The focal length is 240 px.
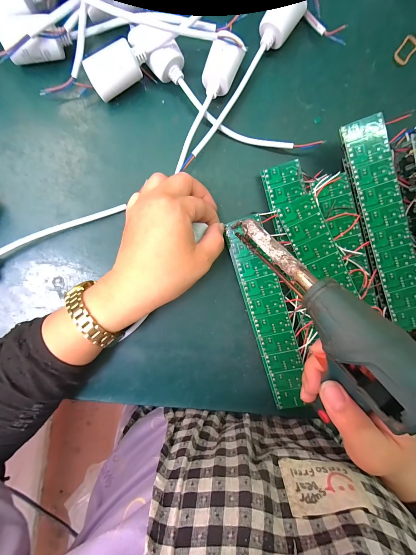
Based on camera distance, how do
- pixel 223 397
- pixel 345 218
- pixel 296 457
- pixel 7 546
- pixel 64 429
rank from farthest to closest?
pixel 64 429, pixel 223 397, pixel 345 218, pixel 296 457, pixel 7 546

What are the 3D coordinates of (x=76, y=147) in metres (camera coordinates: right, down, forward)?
(-0.124, -0.123, 0.230)

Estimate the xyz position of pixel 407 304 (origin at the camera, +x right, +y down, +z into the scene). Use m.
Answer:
(0.192, 0.026, 0.235)

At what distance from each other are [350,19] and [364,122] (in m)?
0.140

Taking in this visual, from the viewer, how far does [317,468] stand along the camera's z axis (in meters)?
0.196

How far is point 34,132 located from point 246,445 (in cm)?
33.6

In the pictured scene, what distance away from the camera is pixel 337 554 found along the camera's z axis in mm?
142

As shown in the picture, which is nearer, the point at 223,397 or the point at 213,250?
the point at 213,250

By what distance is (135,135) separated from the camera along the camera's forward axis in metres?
0.238

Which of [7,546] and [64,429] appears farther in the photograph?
[64,429]

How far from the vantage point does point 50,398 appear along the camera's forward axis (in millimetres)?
192

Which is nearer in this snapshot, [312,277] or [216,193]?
[312,277]

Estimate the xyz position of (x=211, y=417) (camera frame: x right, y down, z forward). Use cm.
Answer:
(0.3, 14.5, 25.2)

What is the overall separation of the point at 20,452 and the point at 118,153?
103.9cm

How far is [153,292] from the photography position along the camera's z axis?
179 mm

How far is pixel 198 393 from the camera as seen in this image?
258 millimetres

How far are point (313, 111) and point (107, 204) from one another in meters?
0.236

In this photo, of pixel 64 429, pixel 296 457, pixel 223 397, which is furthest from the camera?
pixel 64 429

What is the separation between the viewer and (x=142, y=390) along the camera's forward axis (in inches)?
9.80

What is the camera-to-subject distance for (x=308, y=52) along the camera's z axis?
0.254 meters

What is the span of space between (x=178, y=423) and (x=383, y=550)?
0.168 meters

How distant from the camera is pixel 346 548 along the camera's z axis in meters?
0.144

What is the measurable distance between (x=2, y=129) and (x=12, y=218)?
0.263ft
